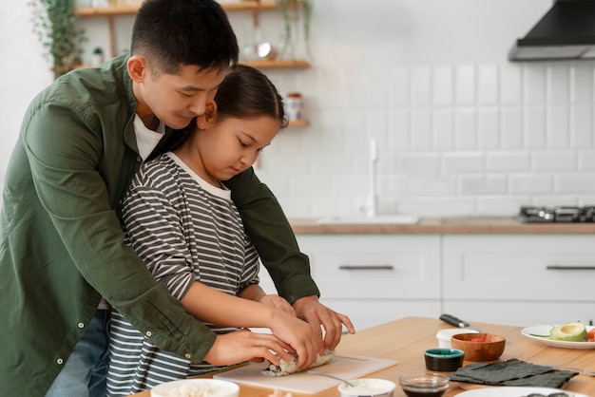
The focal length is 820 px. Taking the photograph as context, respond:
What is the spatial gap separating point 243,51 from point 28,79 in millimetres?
1180

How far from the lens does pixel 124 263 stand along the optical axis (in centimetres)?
150

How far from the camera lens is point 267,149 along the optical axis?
14.1 feet

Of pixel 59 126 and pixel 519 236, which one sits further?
pixel 519 236

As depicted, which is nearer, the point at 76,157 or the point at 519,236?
the point at 76,157

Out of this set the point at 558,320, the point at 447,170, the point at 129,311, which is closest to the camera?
the point at 129,311

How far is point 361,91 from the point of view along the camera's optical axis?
4.23 meters

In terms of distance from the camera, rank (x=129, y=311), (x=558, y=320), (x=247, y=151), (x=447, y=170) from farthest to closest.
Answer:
(x=447, y=170)
(x=558, y=320)
(x=247, y=151)
(x=129, y=311)

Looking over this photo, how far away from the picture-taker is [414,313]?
3525mm

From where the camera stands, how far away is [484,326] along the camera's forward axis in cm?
205

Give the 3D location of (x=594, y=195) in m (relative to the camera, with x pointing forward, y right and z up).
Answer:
(4.05, 1.46, 0.02)

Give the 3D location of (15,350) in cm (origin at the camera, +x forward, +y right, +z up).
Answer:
(167, -57, -31)

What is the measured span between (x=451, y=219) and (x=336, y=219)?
55 centimetres

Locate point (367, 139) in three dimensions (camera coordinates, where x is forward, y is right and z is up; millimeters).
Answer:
(4223, 358, 305)

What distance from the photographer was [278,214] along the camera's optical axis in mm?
2033

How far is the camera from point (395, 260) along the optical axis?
11.7 ft

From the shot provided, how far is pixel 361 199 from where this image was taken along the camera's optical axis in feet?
13.9

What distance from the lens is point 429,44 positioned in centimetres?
416

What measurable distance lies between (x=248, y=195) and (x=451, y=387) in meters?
0.77

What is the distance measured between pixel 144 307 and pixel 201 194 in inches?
14.0

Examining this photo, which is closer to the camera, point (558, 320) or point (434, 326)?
point (434, 326)

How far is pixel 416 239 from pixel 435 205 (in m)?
0.68

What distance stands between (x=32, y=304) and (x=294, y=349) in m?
0.55
